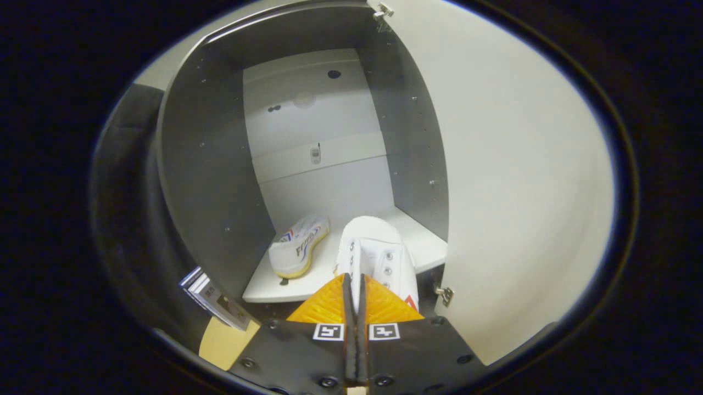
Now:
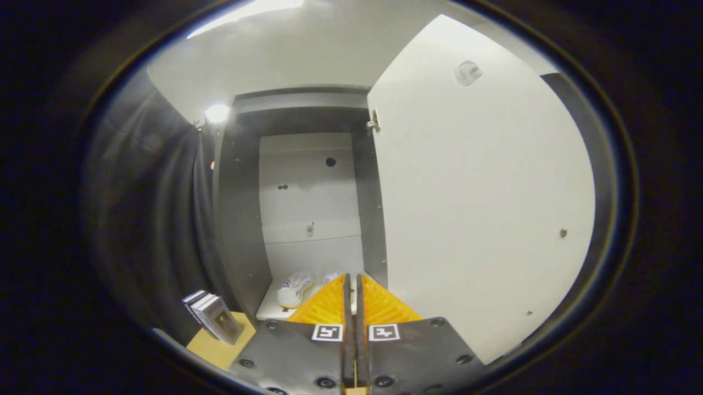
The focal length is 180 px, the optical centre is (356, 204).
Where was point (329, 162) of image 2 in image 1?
[332, 74]
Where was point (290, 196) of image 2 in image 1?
[285, 116]
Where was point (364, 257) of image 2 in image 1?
[394, 185]
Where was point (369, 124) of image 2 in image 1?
[377, 14]
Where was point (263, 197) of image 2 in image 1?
[250, 125]
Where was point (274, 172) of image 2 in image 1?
[262, 94]
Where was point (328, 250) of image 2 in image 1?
[345, 182]
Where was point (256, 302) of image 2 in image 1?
[247, 270]
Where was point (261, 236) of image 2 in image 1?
[252, 173]
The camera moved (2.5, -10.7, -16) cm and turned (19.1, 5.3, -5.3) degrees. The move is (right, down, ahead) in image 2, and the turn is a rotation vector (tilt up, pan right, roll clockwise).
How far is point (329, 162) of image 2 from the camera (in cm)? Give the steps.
Same point in image 1: (332, 74)
Lens distortion: too large to triangulate
Depth ≈ 64.3 cm
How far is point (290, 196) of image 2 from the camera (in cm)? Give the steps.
Same point in image 1: (285, 116)
Lens distortion: too large to triangulate
Depth ≈ 59.6 cm
